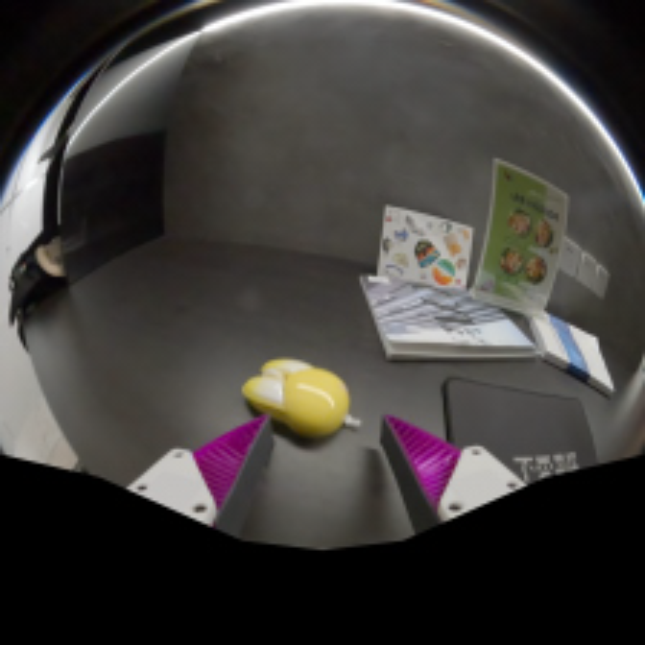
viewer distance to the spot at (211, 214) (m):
0.621
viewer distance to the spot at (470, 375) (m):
0.283
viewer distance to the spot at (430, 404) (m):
0.241
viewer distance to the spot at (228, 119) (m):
0.466
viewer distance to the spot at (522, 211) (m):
0.347
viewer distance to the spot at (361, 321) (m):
0.366
